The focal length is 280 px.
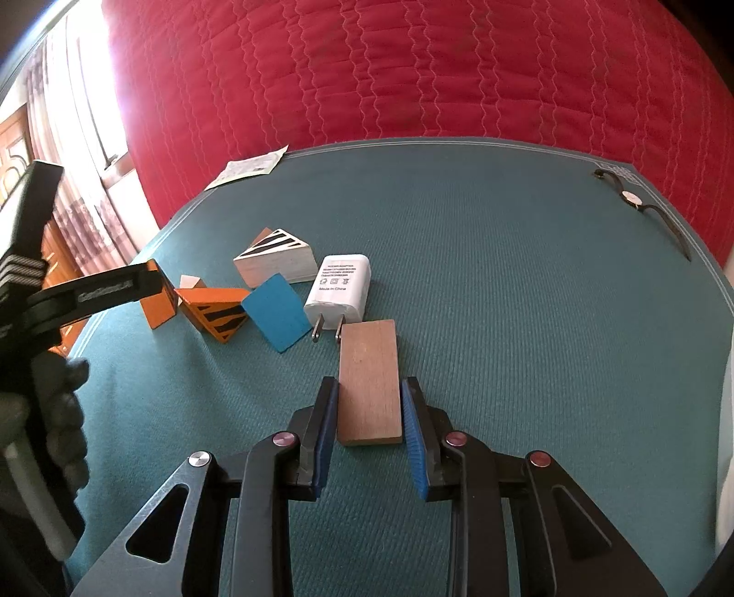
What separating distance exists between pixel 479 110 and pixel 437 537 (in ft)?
1.643

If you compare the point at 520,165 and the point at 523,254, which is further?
the point at 520,165

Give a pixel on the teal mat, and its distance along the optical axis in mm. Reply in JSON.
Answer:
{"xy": [527, 321], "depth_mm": 143}

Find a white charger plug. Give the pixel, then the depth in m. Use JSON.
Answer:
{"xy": [341, 289], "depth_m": 0.152}

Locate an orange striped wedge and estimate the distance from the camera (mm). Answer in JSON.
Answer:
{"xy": [215, 312], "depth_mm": 155}

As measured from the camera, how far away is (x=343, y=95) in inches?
14.61

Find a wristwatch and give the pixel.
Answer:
[642, 206]

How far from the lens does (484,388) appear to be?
123mm

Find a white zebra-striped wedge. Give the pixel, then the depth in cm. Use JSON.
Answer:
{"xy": [275, 261], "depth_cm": 18.0}

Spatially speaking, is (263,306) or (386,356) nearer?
(386,356)

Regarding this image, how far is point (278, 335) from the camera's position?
0.157 metres

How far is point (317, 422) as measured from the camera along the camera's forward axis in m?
0.086

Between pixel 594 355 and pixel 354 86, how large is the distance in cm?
48.1

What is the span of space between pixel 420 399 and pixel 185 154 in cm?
73.3

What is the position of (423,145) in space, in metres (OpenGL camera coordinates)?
(0.079, 0.238, -0.354)

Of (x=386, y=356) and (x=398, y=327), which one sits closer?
(x=386, y=356)

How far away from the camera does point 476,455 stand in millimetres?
68

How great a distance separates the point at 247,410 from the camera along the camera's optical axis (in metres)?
0.135

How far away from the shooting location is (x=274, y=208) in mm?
289

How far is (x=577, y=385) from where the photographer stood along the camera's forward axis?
0.111 m

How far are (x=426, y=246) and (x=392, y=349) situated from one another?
99 millimetres

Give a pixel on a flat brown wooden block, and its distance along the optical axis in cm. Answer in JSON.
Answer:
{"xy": [368, 376], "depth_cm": 12.3}

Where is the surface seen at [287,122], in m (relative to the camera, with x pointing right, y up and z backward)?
(-0.149, 0.346, -0.422)
